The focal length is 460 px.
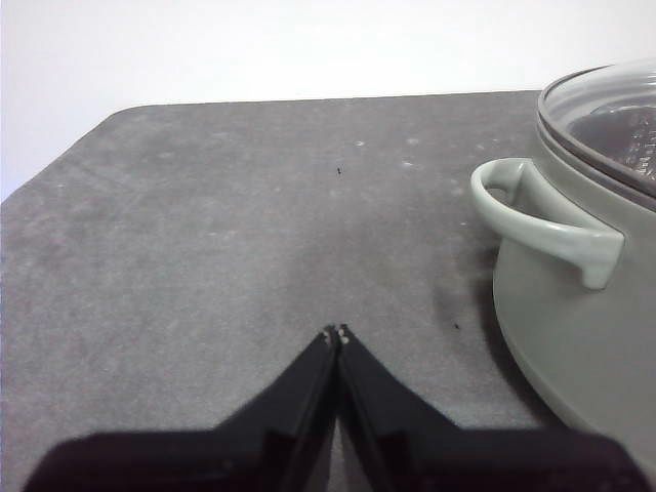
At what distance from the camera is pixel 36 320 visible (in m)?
0.318

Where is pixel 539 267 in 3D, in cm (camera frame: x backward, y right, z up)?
(-21.3, 9.3, -0.9)

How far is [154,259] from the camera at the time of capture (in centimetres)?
37.4

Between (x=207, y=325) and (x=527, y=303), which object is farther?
(x=207, y=325)

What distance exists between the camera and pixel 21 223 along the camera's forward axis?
43.0 centimetres

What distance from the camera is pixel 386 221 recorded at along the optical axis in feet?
1.352

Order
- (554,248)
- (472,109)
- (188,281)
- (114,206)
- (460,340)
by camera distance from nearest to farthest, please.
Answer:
(554,248) → (460,340) → (188,281) → (114,206) → (472,109)

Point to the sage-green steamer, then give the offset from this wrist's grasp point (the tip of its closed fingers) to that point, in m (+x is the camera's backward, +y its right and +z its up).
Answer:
(579, 319), offset (-0.063, 0.102, -0.004)

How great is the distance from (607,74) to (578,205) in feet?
0.457

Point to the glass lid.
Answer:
[605, 114]

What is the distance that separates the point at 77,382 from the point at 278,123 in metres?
0.454

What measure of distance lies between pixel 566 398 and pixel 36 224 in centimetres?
44.6

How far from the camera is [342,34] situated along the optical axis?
2.244 ft

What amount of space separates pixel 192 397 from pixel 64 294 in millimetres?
150

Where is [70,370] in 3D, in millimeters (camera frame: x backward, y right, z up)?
(-280, -159, -74)

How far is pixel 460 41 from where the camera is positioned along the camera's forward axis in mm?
693

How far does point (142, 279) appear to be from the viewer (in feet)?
1.158

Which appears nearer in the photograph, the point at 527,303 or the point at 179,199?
the point at 527,303

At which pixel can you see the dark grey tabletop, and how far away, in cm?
(227, 236), 40.1 cm

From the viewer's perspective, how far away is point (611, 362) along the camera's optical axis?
18.8 centimetres
